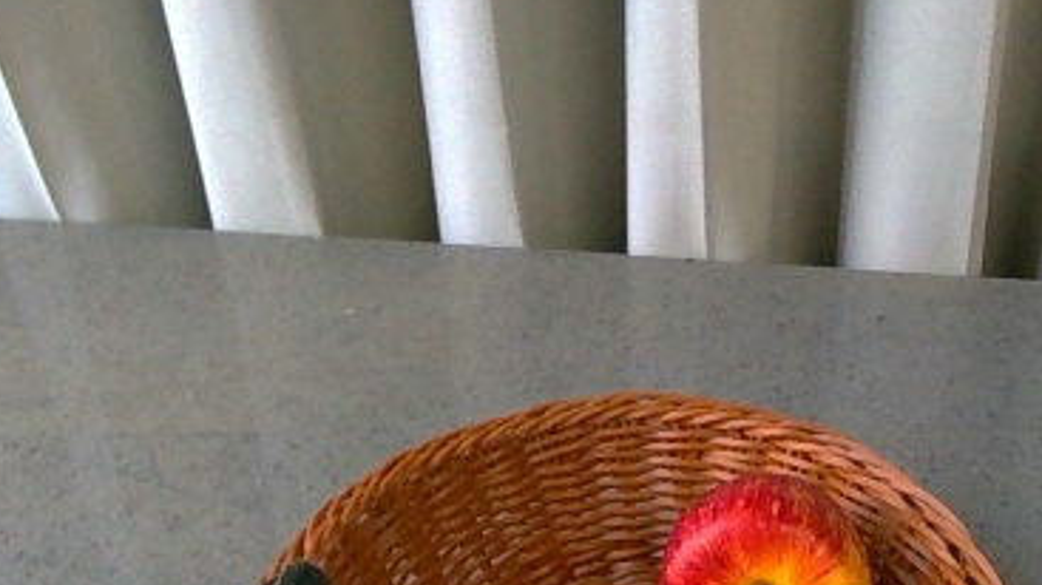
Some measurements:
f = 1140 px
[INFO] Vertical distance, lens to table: 30.9 centimetres.
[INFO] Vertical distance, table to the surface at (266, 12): 15.0 centimetres.
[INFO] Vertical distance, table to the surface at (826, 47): 12.8 centimetres.
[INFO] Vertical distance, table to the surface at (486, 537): 3.6 centimetres.
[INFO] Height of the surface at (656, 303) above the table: 0.0 centimetres.
